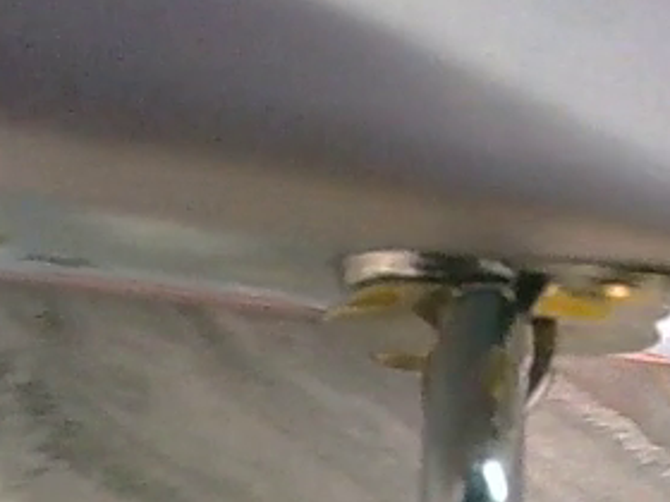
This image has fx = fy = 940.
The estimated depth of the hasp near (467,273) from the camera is 0.059 m.
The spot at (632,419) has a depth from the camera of 0.110 m.
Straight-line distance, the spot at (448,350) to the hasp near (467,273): 0.005 m.
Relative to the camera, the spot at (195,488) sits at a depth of 0.094 m.
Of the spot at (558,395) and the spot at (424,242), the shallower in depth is the spot at (424,242).
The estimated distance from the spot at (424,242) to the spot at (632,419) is 0.067 m.
